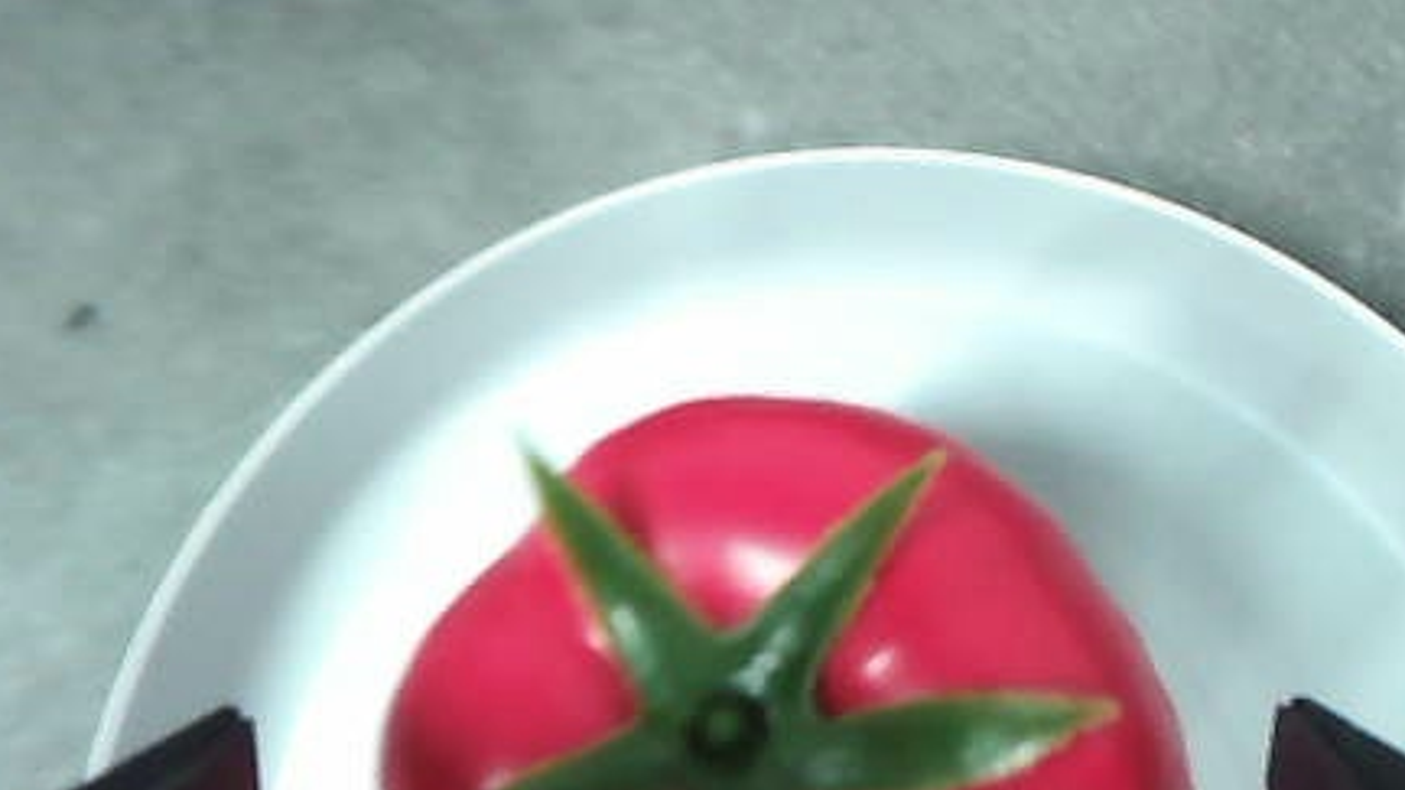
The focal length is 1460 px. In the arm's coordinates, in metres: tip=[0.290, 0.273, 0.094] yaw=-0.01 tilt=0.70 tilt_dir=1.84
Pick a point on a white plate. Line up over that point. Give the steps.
White plate: at (1322, 473)
Spot straight below the gripper: (775, 751)
Gap right in the image ≈ 0.054 m
Gap up in the image ≈ 0.037 m
Image right, in the arm's axes = (cos(yaw), sin(yaw)) = (cos(-0.01), sin(-0.01)) = (1.000, -0.010)
Image up, in the arm's axes = (-sin(yaw), cos(yaw)) = (0.010, 1.000)
Move = gap right × image right + gap up × image up = 0.054 × (1.000, -0.010) + 0.037 × (0.010, 1.000) = (0.054, 0.036) m
Goal = tip + move = (0.290, 0.273) + (0.054, 0.036) = (0.344, 0.309) m
Distance to move = √(0.054² + 0.036²) = 0.065 m
Lined up before the move (within 0.02 m)? 0.065 ≥ 0.02, so no
